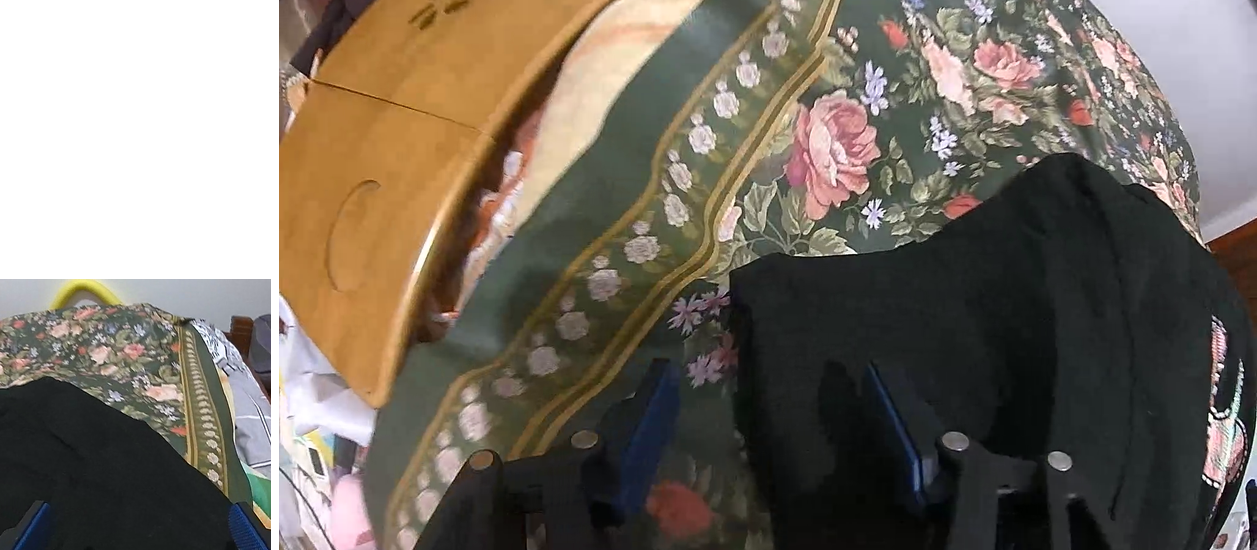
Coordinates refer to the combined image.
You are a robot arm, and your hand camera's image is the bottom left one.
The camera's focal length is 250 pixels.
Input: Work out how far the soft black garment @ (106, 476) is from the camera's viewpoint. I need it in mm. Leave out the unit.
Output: 186
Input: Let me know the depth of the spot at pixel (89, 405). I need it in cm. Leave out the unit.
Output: 25.5
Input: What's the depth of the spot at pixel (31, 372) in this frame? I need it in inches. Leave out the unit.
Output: 15.9
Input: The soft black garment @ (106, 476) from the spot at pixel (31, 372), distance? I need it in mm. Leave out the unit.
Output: 297
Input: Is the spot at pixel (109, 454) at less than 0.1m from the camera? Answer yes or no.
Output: no
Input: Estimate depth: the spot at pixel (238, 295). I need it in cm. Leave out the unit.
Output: 119.2
